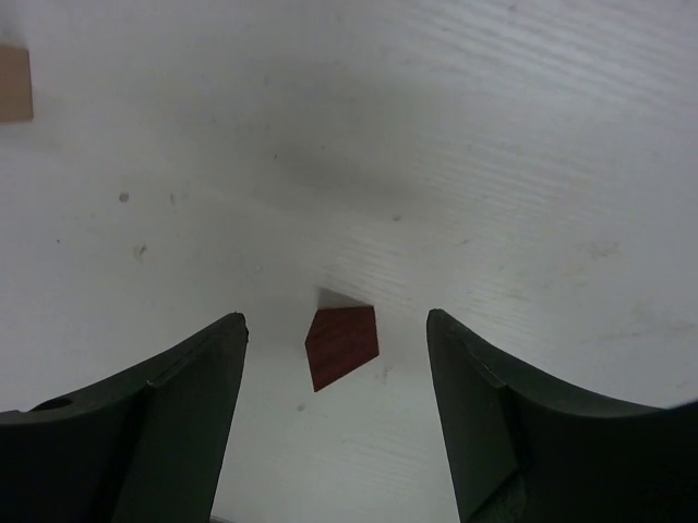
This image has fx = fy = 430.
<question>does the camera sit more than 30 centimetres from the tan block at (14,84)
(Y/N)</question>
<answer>N</answer>
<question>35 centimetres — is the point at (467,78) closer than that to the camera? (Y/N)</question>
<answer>Y</answer>
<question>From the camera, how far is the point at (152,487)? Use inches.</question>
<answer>Its depth is about 3.1 inches.</answer>
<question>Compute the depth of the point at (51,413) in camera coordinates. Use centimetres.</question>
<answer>The point at (51,413) sits about 6.6 centimetres away.</answer>
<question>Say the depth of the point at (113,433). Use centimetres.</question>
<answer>6.7 centimetres or so.</answer>
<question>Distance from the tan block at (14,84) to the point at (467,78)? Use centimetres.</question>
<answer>Around 18.5 centimetres.</answer>
